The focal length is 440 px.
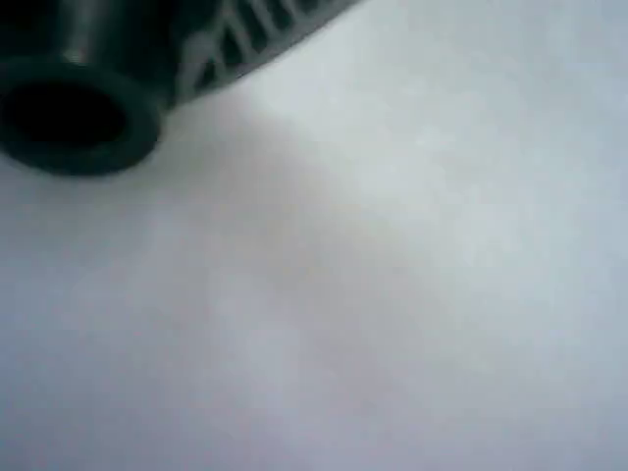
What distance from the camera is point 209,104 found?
0.118 m

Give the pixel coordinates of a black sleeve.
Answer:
(74,113)

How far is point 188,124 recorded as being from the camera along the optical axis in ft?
0.400

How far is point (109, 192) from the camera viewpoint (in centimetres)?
13.4
